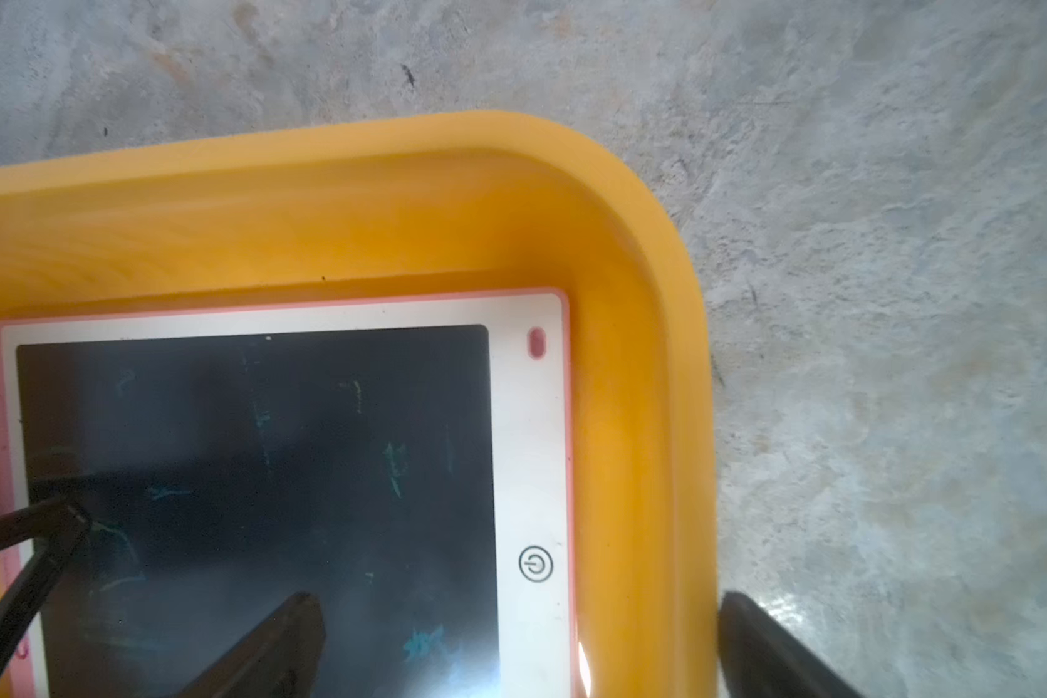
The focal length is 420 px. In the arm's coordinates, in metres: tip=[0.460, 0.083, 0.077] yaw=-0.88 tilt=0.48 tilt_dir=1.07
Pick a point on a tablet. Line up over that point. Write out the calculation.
Tablet: pixel (334, 450)
Spot straight below the gripper: (559, 527)
Gap right in the image ≈ -0.087 m
Gap up in the image ≈ 0.022 m
Image right, in the arm's axes = (cos(yaw), sin(yaw)) = (cos(-0.88), sin(-0.88)) = (0.637, -0.771)
Image up, in the arm's axes = (-sin(yaw), cos(yaw)) = (0.771, 0.637)
Move = gap right · image right + gap up · image up = -0.087 · (0.637, -0.771) + 0.022 · (0.771, 0.637) = (-0.038, 0.081) m
Target = tip + move = (0.460, 0.083) + (-0.038, 0.081) = (0.422, 0.164) m
Length of the move = √((-0.038)² + 0.081²) = 0.089 m
Lined up already (within 0.02 m)? 0.089 ≥ 0.02, so no
